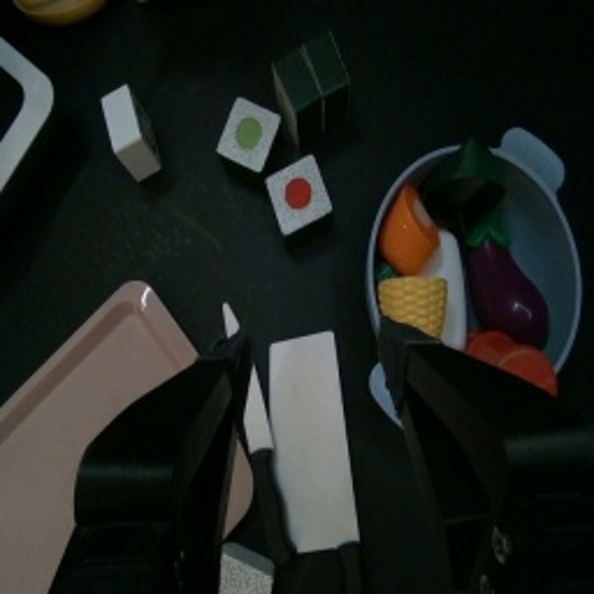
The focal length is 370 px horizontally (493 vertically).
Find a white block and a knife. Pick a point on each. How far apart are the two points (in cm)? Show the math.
White block: pixel (128, 126), depth ≈ 26.1 cm
Knife: pixel (312, 462), depth ≈ 25.2 cm
Difference in the image plane ≈ 22.2 cm
Depth difference = 26.1 - 25.2 = 0.9 cm
Total distance = √(difference in the image plane² + depth difference²) = √(22.2² + 0.9²) = 22.2 cm
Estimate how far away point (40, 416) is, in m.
0.272
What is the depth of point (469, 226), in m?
0.251
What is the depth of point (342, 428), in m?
0.254
